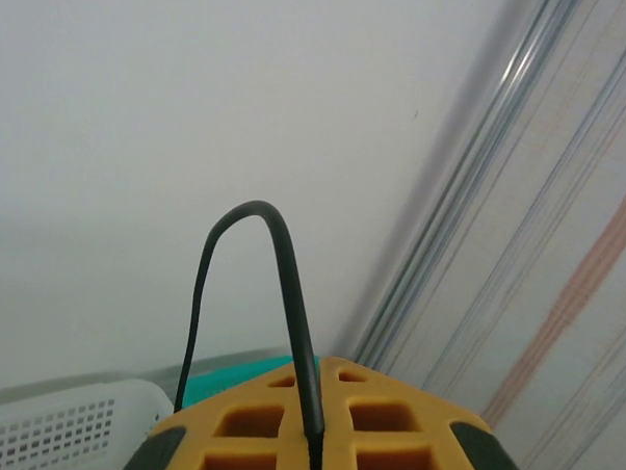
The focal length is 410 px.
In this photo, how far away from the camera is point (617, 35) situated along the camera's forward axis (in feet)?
1.918

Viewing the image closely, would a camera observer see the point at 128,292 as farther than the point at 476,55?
No

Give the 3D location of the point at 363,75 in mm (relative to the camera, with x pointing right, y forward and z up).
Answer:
(69, 554, 220)

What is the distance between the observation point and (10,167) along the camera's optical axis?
0.360 metres

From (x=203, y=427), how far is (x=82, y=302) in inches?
18.97

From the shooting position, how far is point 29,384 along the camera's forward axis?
19.09 inches

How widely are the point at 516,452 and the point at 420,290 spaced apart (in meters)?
0.303

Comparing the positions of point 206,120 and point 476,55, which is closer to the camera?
point 206,120

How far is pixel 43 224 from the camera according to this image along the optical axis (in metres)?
0.401

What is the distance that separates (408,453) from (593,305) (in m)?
0.671

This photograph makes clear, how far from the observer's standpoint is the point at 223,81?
17.19 inches

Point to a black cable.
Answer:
[285, 283]

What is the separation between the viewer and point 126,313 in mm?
516

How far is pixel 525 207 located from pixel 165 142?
0.560m

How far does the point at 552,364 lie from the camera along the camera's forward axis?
0.627m

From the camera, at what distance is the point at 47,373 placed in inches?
19.41

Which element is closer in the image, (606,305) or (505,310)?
(606,305)

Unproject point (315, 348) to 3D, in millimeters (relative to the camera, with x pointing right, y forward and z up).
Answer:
(5, 857, -239)
